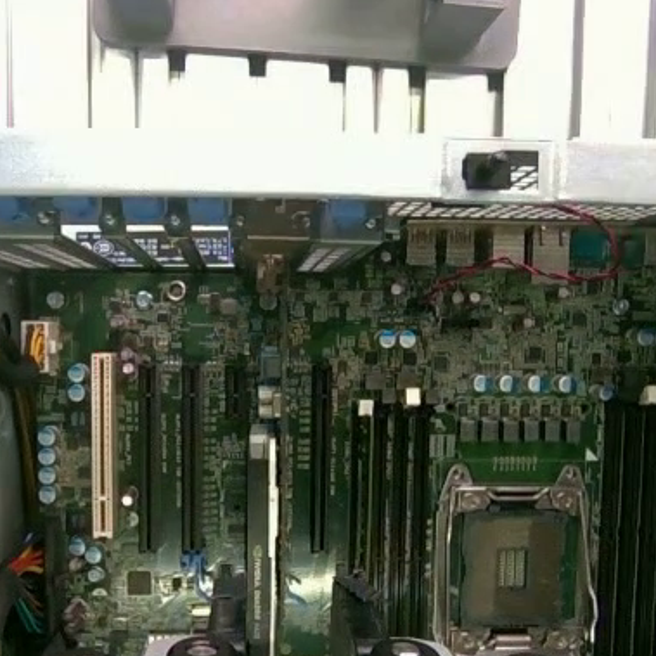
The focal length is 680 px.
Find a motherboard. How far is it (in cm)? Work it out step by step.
Pixel: (340, 407)
Edge pixels: (45, 542), (649, 469)
Size in the image = √((649 - 45)² + (542 - 469)²) = 608 px
Real size ≈ 29.2 cm
Distance = focal length × real size / size in the image = 680 × 29.2 / 608 = 32.7 cm
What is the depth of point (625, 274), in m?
0.328
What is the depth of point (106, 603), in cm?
33.0
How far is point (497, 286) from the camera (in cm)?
32.6
